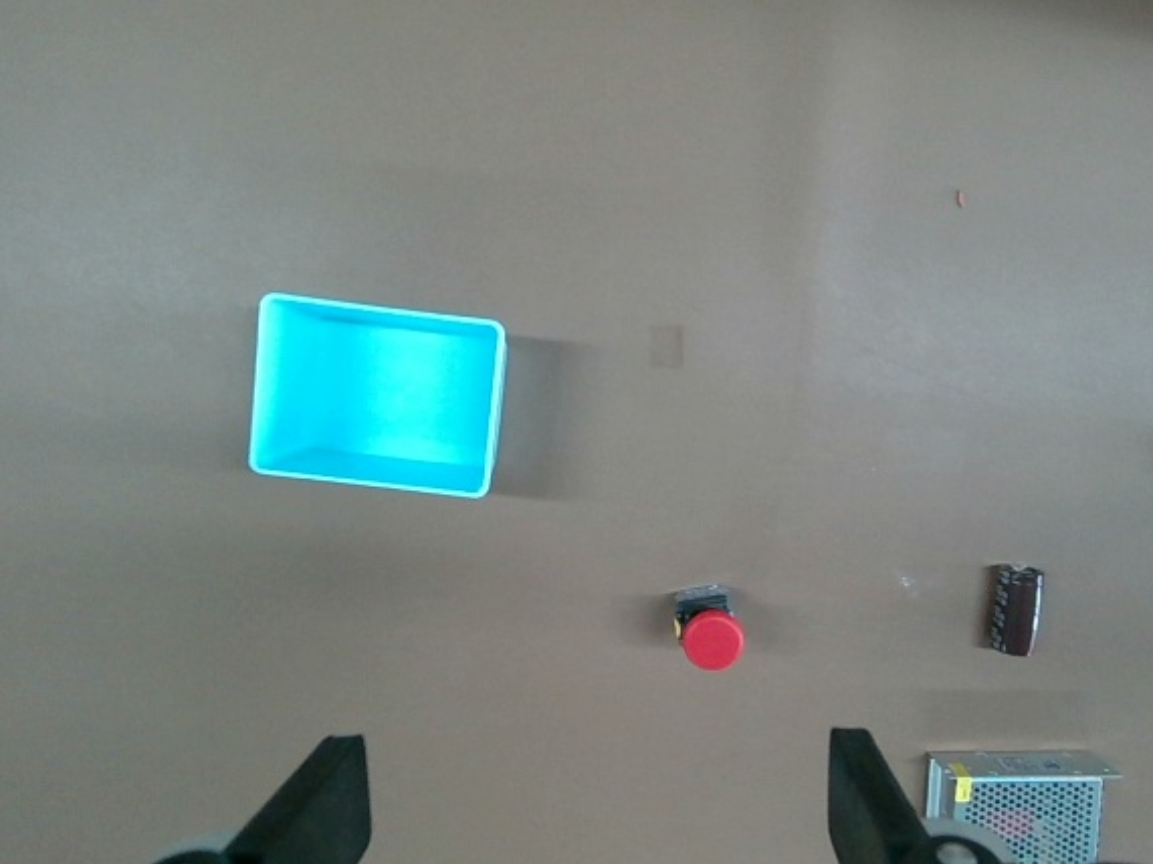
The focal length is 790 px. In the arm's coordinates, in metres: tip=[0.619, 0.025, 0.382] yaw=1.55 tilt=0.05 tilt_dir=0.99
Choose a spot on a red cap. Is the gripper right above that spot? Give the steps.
Red cap: pixel (711, 636)
Where the gripper would land: (613, 479)
Offset right in the image ≈ 0.060 m
Offset up in the image ≈ -0.092 m
Image right, in the arm's axes = (cos(yaw), sin(yaw)) = (cos(1.55), sin(1.55)) = (0.021, 1.000)
Image up, in the arm's axes = (-sin(yaw), cos(yaw)) = (-1.000, 0.021)
Move = offset right × image right + offset up × image up = 0.060 × (0.021, 1.000) + (-0.092) × (-1.000, 0.021) = (0.093, 0.058) m
Target = tip + move = (0.619, 0.025) + (0.093, 0.058) = (0.712, 0.083) m
Distance to move = √(0.093² + 0.058²) = 0.110 m
Lined up (within 0.02 m)? 0.110 ≥ 0.02, so no
